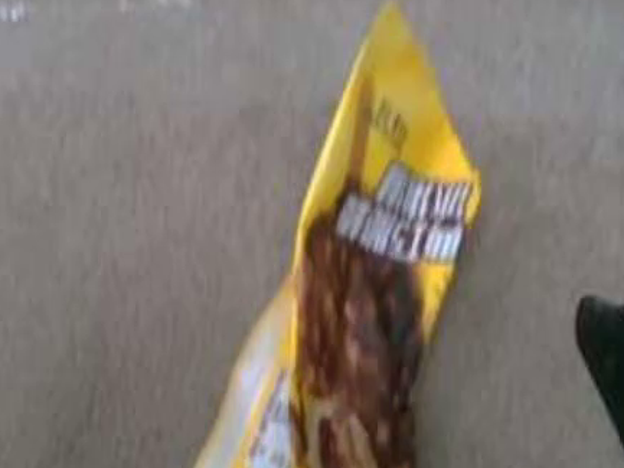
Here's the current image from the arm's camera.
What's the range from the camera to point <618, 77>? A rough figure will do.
Roughly 260 millimeters.

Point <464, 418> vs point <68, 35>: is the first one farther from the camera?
No.

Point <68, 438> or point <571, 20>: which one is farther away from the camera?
Point <571, 20> is further away.

